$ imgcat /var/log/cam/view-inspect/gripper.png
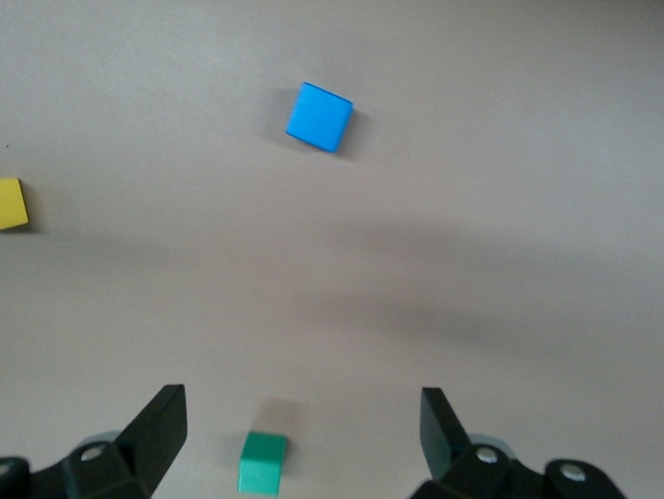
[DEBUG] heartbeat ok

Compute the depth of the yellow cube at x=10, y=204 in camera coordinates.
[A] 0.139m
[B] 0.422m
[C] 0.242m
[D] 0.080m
B
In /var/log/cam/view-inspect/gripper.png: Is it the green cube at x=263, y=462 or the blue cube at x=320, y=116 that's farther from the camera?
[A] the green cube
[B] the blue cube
A
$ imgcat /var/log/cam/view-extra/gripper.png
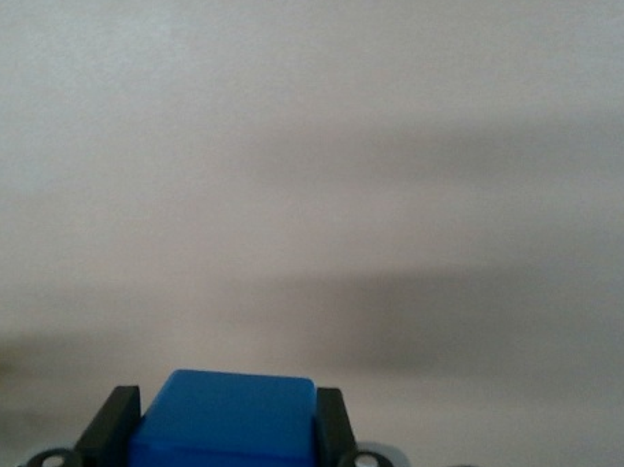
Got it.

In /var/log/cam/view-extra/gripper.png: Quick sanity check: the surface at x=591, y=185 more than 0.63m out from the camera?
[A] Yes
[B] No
B
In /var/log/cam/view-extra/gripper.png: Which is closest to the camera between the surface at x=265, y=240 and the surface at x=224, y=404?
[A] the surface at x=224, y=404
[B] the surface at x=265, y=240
A
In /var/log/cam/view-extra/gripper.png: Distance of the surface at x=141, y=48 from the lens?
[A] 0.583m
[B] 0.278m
B
